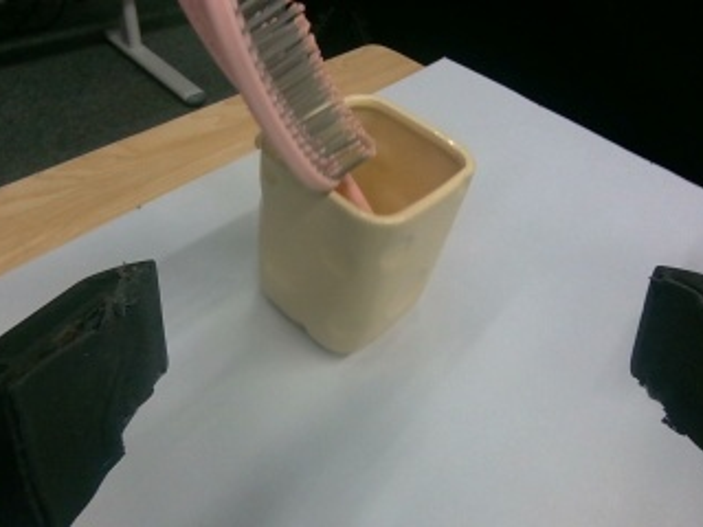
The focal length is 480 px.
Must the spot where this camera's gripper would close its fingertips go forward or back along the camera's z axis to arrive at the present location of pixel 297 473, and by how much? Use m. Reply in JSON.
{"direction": "forward", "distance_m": 0.113}

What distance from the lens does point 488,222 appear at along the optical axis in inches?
14.66

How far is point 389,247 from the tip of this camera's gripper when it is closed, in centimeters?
9.0

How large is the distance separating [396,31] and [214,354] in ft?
4.284

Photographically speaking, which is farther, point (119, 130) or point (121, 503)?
point (119, 130)

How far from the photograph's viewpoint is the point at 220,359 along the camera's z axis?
26.0 centimetres

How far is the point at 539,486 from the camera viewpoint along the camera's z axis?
0.792 feet

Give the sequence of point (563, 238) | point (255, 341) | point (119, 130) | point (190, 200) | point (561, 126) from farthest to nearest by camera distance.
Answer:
1. point (119, 130)
2. point (561, 126)
3. point (563, 238)
4. point (190, 200)
5. point (255, 341)

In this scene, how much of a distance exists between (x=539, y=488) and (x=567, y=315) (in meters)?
0.125

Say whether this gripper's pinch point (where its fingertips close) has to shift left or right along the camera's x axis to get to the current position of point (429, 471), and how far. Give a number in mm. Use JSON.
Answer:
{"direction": "right", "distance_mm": 29}

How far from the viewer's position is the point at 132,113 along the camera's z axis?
1.396 metres

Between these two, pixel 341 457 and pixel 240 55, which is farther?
pixel 341 457

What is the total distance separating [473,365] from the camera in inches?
11.16

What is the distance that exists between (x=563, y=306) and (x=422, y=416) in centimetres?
13.9

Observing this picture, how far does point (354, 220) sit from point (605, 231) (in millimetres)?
285

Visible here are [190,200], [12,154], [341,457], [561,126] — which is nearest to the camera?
[341,457]

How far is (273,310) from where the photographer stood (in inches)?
11.27

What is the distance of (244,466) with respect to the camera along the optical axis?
22.5 centimetres

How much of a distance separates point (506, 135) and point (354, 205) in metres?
0.309

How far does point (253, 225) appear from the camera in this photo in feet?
1.085

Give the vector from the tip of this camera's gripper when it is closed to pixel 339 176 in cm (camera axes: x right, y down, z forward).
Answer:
(-1.5, -4.1, 7.3)

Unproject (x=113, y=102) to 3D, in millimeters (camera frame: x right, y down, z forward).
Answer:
(-709, -481, 1416)

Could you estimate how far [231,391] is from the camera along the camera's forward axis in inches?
9.78

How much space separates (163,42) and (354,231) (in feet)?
5.978

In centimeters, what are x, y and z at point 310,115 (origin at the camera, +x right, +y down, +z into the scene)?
(-1.4, -5.1, 16.4)

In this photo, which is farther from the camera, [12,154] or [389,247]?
[12,154]

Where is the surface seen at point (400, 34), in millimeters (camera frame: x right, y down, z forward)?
(138, -642, 1329)
